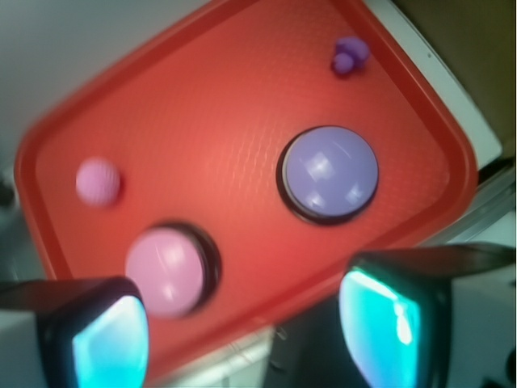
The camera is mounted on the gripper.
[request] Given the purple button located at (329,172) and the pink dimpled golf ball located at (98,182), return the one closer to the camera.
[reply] The purple button.
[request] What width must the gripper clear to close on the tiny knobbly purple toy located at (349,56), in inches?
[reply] Best guess: 1.2 inches.
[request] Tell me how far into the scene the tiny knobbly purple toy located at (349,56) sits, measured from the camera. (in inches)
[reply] 9.2 inches.
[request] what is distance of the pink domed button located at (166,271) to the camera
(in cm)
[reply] Around 22.0 centimetres.
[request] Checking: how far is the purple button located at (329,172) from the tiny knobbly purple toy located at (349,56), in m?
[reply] approx 0.114 metres
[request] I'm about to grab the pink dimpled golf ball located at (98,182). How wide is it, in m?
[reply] 0.040 metres, roughly.
